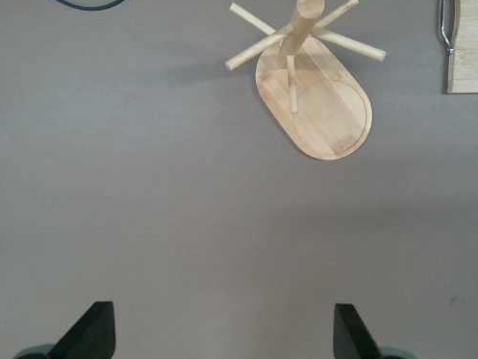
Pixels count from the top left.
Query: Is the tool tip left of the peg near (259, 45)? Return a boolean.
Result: true
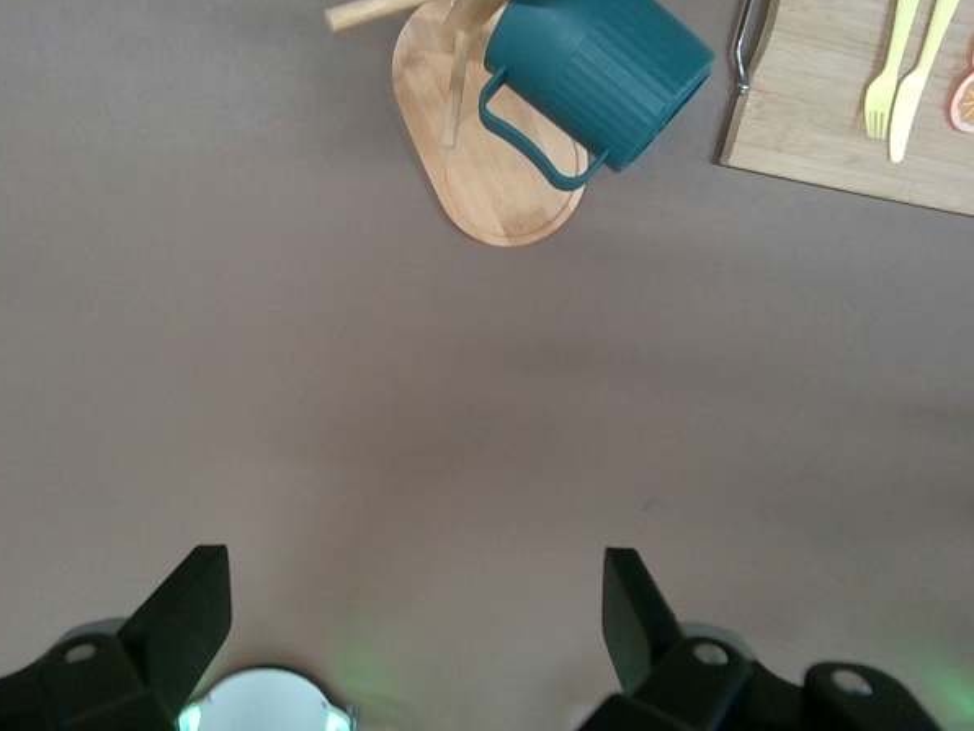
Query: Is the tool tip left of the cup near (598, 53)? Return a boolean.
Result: true
